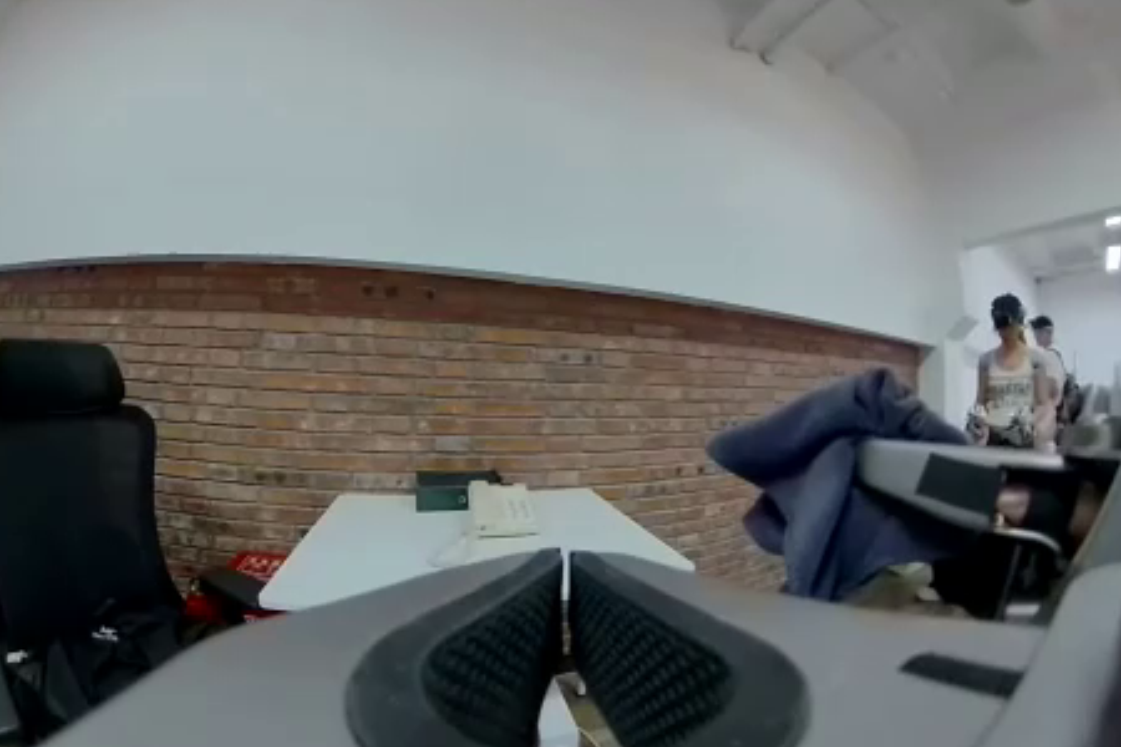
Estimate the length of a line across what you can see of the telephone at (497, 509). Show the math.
Actual size ≈ 16.2 cm
Opposite edges: (469, 509), (534, 509)
Size in pixels = 534 − 469 = 65 px
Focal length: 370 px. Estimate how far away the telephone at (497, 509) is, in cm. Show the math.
Depth = focal length × actual size / size in pixels = 370 × 16.2 / 65 = 92.2 cm
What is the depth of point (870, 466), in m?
0.159
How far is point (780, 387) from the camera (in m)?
1.601
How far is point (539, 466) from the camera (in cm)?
123.1
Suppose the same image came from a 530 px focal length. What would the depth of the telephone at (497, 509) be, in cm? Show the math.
Depth = focal length × actual size / size in pixels = 530 × 16.2 / 65 = 132.1 cm
